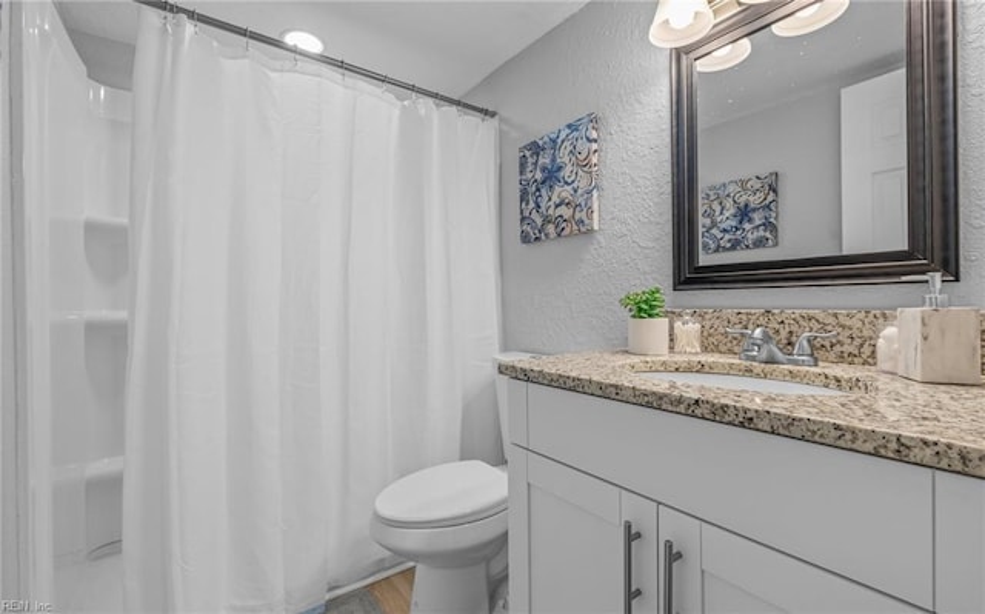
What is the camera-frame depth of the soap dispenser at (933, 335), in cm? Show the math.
Opposite edges: (936, 272), (936, 383)
True size parallel to the image plane ≈ 18.8 cm
Size in pixels = 383 - 272 = 111 px
Focal length ≈ 430 px
Depth = focal length · true size / size in pixels = 430 · 18.8 / 111 = 72.8 cm
